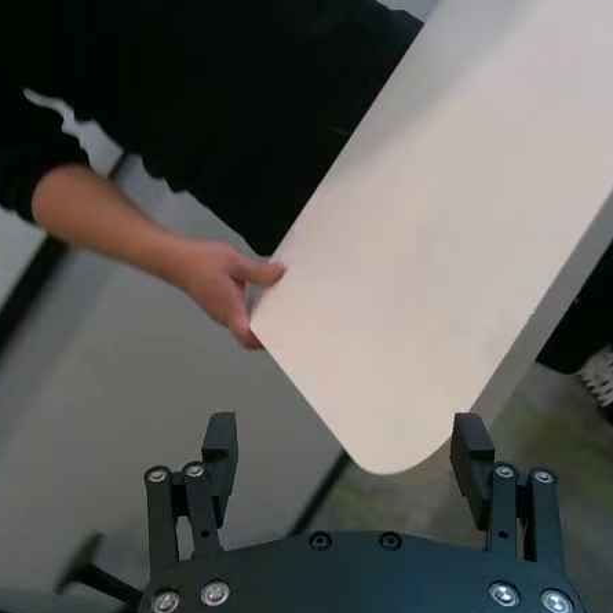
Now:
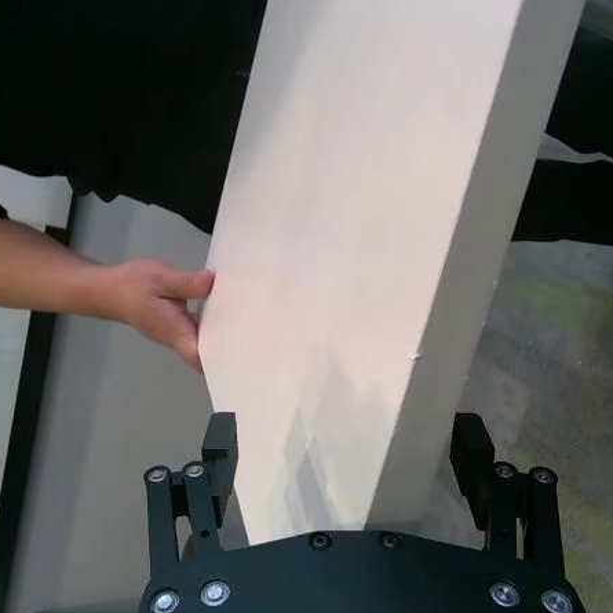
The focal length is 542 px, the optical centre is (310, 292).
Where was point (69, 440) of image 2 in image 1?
[5, 406]
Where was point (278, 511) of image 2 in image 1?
[377, 413]
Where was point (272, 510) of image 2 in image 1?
[368, 414]
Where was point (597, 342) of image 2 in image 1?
[522, 454]
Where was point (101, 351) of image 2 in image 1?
[70, 330]
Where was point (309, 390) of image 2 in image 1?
[423, 338]
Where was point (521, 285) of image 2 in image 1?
hidden
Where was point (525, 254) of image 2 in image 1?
hidden
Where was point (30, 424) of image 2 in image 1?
out of view
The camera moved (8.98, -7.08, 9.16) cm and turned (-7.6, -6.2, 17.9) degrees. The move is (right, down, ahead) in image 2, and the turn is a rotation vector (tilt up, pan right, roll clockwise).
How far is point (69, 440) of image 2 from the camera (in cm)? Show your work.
Match in image 1: (5, 406)
Lens distortion: small
Corrected for the turn = (5, 406) rotated by (7.6, 6.2, -17.9) degrees = (119, 402)
Disparity in x = 119 - 69 = 50 px
Pixels from centre = 119 - 310 = -191 px
Depth = (focal length × move right - pixels from centre × move ahead) / disparity = (542 × 8.98 - (-191) × 9.16) / 50 = (4867.16 - (-1749.56)) / 50 = 6616.72 / 50 = 132.3 cm
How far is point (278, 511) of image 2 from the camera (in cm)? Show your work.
Match in image 1: (377, 413)
Lens distortion: small
Corrected for the turn = (377, 413) rotated by (7.6, 6.2, -17.9) degrees = (458, 307)
Disparity in y = 307 - 511 = -204 px
Pixels from centre = 307 - 292 = 15 px
Depth = (focal length × move down - pixels from centre × move ahead) / disparity = (542 × (-7.08) - 15 × 9.16) / (-204) = (-3837.36 - 137.4) / (-204) = -3974.76 / (-204) = 19.5 cm
